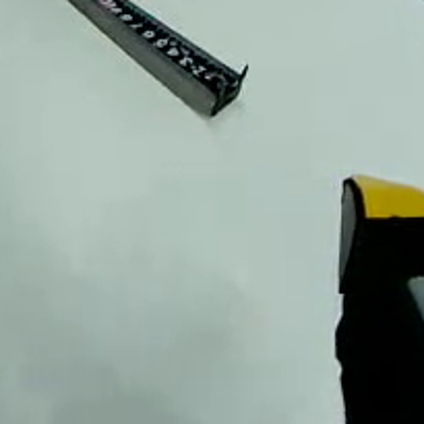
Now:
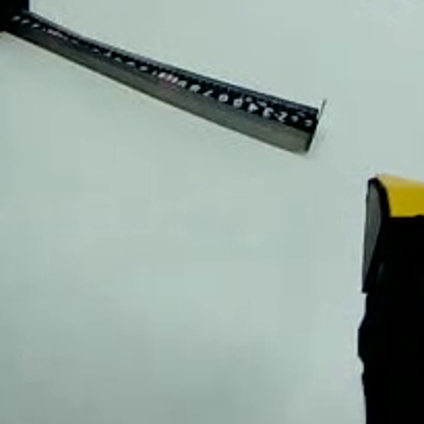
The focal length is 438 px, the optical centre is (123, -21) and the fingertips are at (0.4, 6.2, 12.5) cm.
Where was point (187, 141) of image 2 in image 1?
[109, 73]
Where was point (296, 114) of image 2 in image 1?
[214, 72]
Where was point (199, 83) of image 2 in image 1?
[133, 14]
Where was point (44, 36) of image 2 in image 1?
out of view
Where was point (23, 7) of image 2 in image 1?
out of view
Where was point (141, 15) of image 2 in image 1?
out of view
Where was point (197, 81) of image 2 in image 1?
[132, 12]
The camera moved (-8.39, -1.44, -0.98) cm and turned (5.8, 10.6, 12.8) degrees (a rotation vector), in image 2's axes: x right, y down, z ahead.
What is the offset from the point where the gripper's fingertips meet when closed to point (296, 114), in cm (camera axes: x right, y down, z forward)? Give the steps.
In image 1: (214, 72)
Lens distortion: too large to triangulate
Depth ≈ 23.9 cm
Right of the camera ≈ 10.3 cm
Down from the camera ≈ 8.1 cm
From the fingertips = (right, down, depth) - fingertips = (10.3, 8.1, 23.9) - (0.4, 6.2, 12.5) = (9.9, 1.9, 11.4) cm
Between the fingers? no
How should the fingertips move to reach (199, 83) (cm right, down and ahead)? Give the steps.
In image 1: (133, 14)
Lens distortion: small
With the camera's turn undone = (133, 14) rotated by (-5.8, -10.6, -12.8) degrees = (64, 66)
Shift in x = 64 - 199 = -135 px
Pixels from centre = 64 - 123 = -59 px
Depth = (focal length · move right - pixels from centre · move ahead) / shift = (438 · (-8.39) - (-59) · (-0.98)) / (-135) = (-3674.82 - 57.82) / (-135) = -3732.64 / (-135) = 27.6 cm
Right of the camera ≈ 4.9 cm
Down from the camera ≈ 6.8 cm
From the fingertips = (right, down, depth) - fingertips = (4.9, 6.8, 27.6) - (0.4, 6.2, 12.5) = (4.5, 0.6, 15.1) cm
Between the fingers? no
